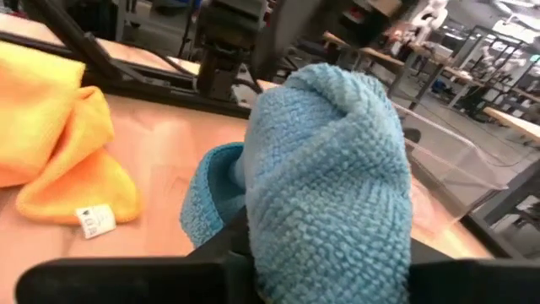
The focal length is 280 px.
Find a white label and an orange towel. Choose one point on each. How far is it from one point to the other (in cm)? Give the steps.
White label: at (96, 215), depth: about 20.3 cm
Orange towel: at (56, 132), depth: about 20.5 cm
Gap in the image plane: about 7.0 cm
Depth gap = 20.5 - 20.3 = 0.2 cm
Total distance = sqrt(gap in the image plane^2 + depth gap^2) = sqrt(7.0^2 + 0.2^2) = 7.0 cm
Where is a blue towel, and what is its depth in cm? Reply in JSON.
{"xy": [315, 174], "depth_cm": 6.0}
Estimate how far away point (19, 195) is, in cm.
18.8
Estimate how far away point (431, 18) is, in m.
2.790
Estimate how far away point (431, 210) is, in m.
0.347
